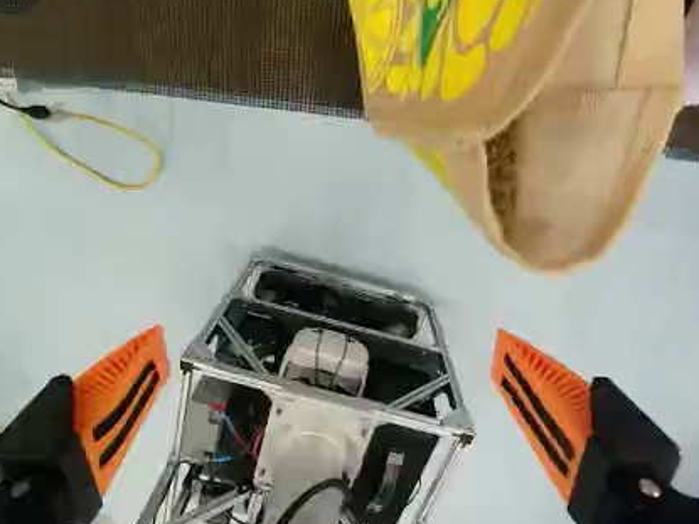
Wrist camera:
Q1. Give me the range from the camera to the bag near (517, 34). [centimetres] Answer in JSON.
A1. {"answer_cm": 19.2}

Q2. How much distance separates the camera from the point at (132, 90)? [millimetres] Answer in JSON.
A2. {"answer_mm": 445}

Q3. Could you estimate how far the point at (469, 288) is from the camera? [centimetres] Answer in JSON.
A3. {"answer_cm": 124.6}

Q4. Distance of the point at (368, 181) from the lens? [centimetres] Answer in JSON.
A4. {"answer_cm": 112.2}

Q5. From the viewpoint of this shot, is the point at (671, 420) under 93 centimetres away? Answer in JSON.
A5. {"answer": false}

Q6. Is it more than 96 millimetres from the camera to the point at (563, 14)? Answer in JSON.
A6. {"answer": true}

